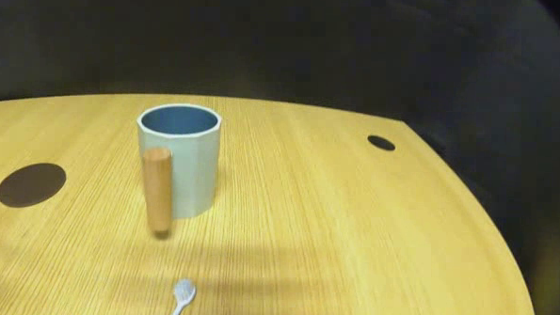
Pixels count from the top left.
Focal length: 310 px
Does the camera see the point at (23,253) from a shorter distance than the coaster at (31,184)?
Yep.
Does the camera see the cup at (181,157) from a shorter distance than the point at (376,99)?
Yep.
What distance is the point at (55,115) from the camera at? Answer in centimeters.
46.4
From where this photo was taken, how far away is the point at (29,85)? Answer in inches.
20.2
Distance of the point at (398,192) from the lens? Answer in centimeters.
43.0
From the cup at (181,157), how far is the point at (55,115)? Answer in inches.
16.2
